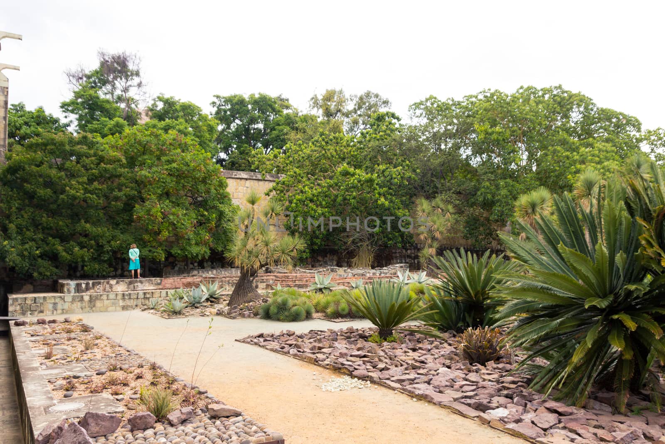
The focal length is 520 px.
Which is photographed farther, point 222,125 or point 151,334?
point 222,125

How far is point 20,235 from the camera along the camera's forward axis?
14281 millimetres

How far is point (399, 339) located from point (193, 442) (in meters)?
4.41

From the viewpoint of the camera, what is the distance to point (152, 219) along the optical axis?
16.5 meters

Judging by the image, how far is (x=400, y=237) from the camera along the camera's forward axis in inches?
880

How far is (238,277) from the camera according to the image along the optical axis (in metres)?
17.8

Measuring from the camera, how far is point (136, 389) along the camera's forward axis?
15.6 ft

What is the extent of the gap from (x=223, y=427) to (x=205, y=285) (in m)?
10.9

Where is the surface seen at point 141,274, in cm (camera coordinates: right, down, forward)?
(-667, 183, 1803)

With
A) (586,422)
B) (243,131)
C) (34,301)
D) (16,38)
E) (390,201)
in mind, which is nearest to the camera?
(586,422)

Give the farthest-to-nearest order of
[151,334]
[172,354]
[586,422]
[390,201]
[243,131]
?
[243,131] > [390,201] > [151,334] > [172,354] > [586,422]

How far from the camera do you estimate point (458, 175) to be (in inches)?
962

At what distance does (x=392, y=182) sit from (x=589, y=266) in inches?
710

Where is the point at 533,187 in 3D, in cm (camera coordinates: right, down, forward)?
(817, -138, 2098)

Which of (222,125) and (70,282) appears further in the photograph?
(222,125)

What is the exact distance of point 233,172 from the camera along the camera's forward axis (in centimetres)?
2234

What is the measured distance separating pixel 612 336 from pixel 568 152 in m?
18.8

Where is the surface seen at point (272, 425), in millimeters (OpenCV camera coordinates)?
(-453, 1543, 3920)

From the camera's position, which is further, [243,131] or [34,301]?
[243,131]

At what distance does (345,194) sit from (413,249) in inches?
186

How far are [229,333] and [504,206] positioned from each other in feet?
50.7

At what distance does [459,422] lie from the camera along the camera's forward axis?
397 centimetres

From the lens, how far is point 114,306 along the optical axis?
13.2 meters
